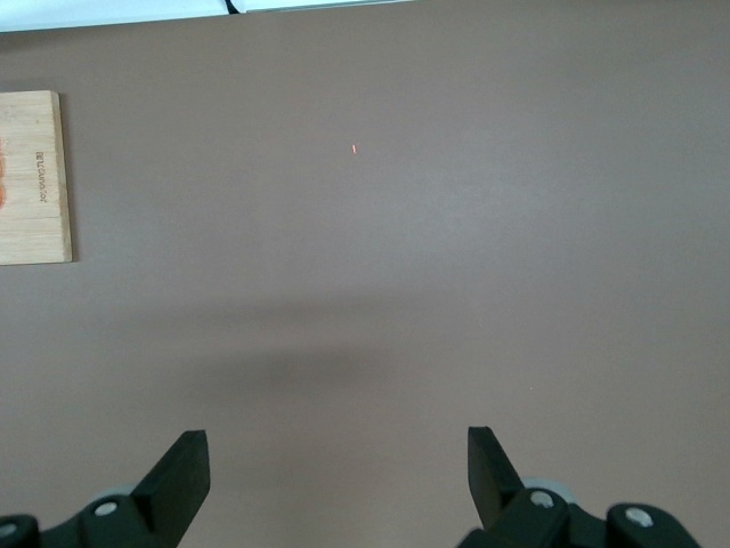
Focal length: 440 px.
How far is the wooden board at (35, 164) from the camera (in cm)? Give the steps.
Physical size ≈ 23.7 cm
Endpoints: (35, 91), (35, 263)
Size in pixels = 263 - 91 = 172 px
Distance = focal length · physical size / size in pixels = 440 · 23.7 / 172 = 60.6 cm
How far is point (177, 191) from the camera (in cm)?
62.1
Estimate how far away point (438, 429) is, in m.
0.622
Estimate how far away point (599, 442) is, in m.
0.612
